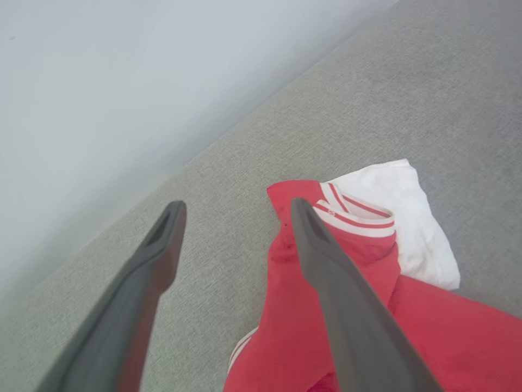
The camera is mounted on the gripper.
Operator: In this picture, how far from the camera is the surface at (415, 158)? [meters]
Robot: Roughly 0.283 m
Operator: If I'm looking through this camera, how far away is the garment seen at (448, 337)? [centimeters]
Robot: Roughly 18.9 cm
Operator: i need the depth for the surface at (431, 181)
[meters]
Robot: Roughly 0.269 m
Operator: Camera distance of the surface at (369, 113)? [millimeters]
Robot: Roughly 323 mm
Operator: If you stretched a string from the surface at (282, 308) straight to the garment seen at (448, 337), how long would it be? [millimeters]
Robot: Roughly 118 mm
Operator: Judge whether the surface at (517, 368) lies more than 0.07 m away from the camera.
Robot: Yes
